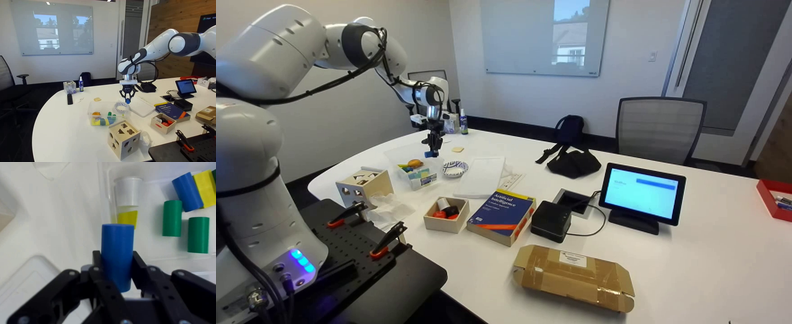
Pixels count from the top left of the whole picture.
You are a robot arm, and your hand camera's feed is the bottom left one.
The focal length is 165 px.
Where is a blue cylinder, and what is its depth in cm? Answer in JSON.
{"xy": [117, 236], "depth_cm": 14.6}
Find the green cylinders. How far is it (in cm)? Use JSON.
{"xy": [197, 235], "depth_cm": 27.4}
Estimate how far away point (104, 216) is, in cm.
32.0
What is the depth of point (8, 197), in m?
0.340
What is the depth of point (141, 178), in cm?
30.3
